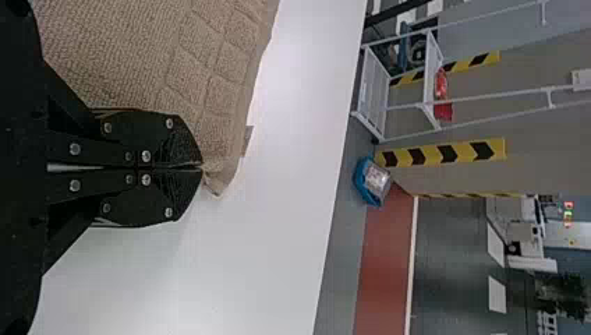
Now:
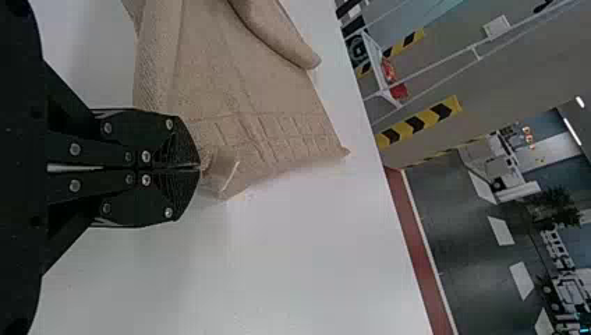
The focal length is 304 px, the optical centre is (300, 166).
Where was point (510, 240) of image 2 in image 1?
[503, 308]
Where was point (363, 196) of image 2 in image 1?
[261, 219]
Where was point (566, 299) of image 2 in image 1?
out of view
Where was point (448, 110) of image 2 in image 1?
[489, 152]
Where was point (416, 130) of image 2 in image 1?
[445, 160]
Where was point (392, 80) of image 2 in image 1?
[440, 96]
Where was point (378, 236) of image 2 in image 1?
[255, 296]
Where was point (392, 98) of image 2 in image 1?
[432, 116]
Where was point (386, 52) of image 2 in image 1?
[448, 65]
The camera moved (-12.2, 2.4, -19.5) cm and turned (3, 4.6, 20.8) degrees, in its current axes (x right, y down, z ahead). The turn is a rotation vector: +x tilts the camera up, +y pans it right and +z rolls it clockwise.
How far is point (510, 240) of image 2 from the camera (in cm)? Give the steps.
Same point in image 1: (503, 308)
Lens distortion: small
With the camera's turn undone = (503, 308) rotated by (-3, -4.6, -20.8) degrees = (511, 244)
Shift in y = 244 − 240 = 4 px, too small to triangulate
Estimated depth ≈ 650.8 cm
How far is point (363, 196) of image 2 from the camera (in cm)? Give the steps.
Same point in image 1: (261, 219)
Lens distortion: small
With the camera's turn undone = (261, 219) rotated by (-3, -4.6, -20.8) degrees = (261, 251)
Shift in x = 261 − 363 = -102 px
Pixels from centre = 261 − 300 = -39 px
Depth = (focal length × move right − pixels from centre × move ahead) ÷ shift = (304 × (-12.2) − (-39) × (-19.5)) ÷ (-102) = (-3708.8 − 760.5) ÷ (-102) = -4469.3 ÷ (-102) = 43.8 cm
